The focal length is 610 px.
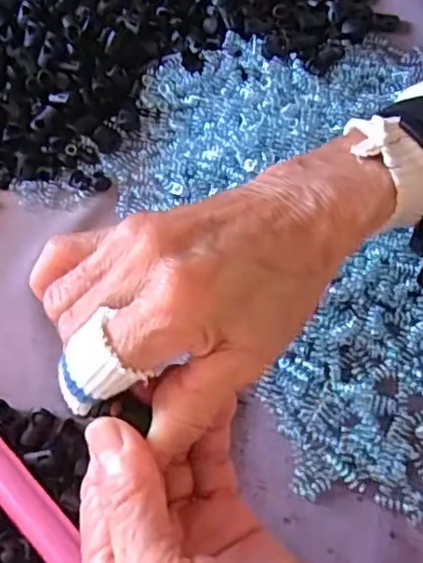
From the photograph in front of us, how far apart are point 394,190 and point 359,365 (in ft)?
0.461

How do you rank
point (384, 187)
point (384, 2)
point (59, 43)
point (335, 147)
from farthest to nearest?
point (384, 2)
point (59, 43)
point (335, 147)
point (384, 187)

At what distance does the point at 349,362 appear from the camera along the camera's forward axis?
364 millimetres

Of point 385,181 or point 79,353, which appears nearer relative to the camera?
point 79,353

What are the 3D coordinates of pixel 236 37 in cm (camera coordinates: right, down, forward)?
(1.9, -17.6, 41.8)

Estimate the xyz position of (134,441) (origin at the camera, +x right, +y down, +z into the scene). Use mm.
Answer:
(-27, 52, 225)

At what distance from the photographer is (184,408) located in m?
0.226

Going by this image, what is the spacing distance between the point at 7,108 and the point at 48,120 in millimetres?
29

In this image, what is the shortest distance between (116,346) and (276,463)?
0.562 feet

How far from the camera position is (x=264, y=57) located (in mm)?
412

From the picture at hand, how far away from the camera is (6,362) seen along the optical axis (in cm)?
37.2

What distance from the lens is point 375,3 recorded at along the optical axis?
1.480 feet

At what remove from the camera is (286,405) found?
35.9cm

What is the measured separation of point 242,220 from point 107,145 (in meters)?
0.210

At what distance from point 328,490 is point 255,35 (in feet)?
0.944

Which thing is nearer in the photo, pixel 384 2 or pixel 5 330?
pixel 5 330

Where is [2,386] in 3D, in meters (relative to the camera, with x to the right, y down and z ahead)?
(-0.119, 0.057, 0.366)

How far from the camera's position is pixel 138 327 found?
21.0cm

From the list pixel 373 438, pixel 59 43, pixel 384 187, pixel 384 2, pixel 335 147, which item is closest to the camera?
pixel 384 187

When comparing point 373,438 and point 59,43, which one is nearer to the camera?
point 373,438

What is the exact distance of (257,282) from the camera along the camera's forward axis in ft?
0.712

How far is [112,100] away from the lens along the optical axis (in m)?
0.404

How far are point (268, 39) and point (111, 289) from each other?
271mm
